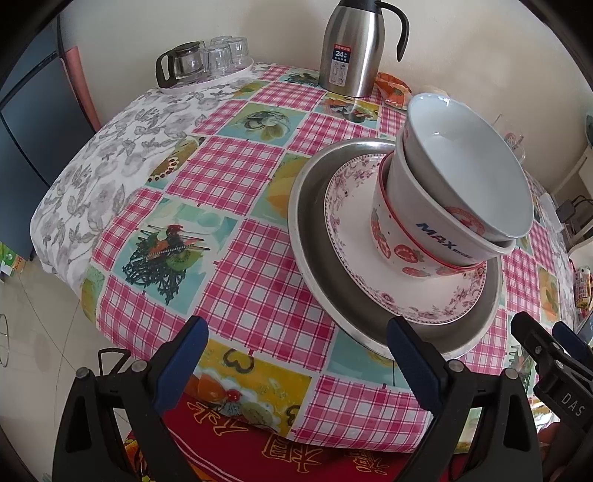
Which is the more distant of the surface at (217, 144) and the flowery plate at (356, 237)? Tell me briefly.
The surface at (217, 144), I'd say.

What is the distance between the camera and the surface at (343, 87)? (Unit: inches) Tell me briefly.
About 14.9 inches from the camera.

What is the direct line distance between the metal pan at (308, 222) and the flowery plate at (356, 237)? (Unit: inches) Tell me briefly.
Best guess: 2.0 inches.

